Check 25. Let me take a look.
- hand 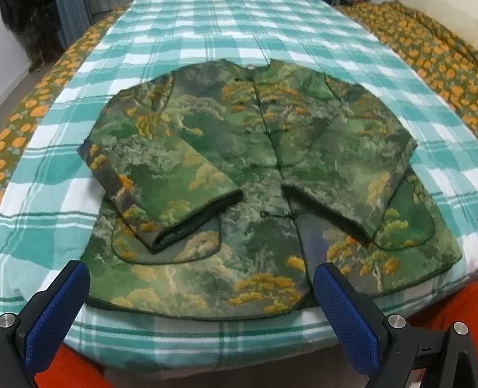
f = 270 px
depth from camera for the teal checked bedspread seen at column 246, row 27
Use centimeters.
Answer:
91.7 cm
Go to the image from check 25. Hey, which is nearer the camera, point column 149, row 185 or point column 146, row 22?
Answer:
point column 149, row 185
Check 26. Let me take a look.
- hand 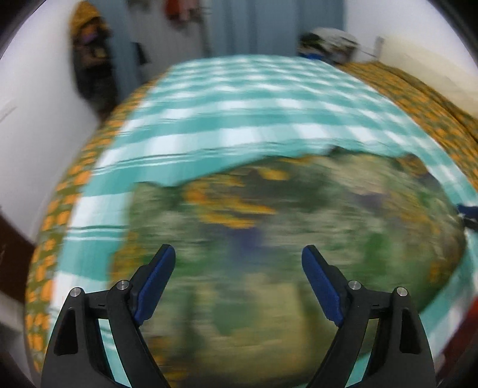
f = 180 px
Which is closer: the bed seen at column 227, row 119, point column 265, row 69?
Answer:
the bed seen at column 227, row 119
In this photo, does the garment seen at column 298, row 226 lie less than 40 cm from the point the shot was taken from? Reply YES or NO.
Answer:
YES
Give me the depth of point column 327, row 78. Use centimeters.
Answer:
79.3 cm
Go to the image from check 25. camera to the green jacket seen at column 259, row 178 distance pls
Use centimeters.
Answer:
39.2 cm
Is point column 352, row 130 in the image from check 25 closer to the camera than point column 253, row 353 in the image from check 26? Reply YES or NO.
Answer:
NO
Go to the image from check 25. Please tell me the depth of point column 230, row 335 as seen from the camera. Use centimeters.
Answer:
28.1 cm
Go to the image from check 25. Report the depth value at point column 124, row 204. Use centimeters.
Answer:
32.7 cm
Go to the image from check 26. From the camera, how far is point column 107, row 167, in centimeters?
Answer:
35.2 cm
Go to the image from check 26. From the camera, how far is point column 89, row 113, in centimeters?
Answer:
140.5 cm
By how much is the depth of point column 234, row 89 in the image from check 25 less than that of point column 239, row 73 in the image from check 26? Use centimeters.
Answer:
21.4 cm
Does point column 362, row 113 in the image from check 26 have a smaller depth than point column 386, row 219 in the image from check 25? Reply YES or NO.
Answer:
NO
